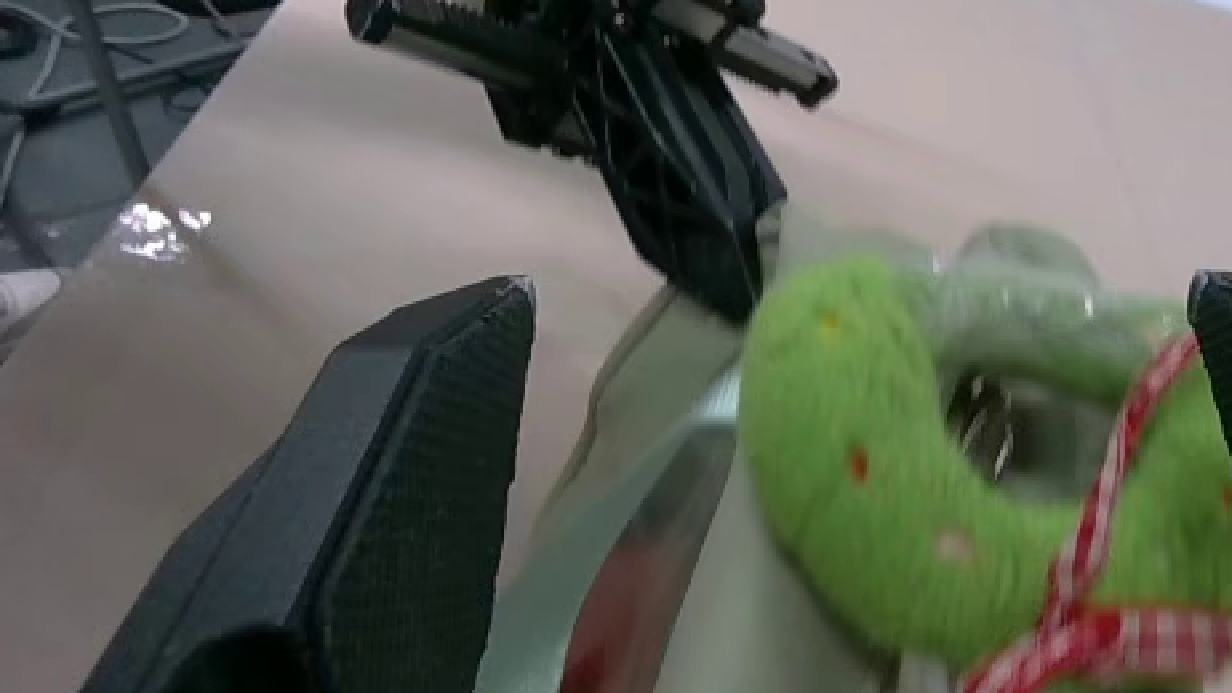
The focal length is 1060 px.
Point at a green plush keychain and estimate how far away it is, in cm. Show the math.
Location: (1124, 587)
Endpoints: (933, 272), (1055, 689)
Apparent size = √((1055 - 933)² + (689 - 272)²) = 434 px
True size ≈ 5.1 cm
Depth = focal length × true size / apparent size = 1060 × 5.1 / 434 = 12.5 cm
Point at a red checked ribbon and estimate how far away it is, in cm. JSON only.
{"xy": [1164, 641], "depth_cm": 11.5}
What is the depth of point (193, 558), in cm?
6.2
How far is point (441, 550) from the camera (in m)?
0.08
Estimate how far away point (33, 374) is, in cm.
26.7
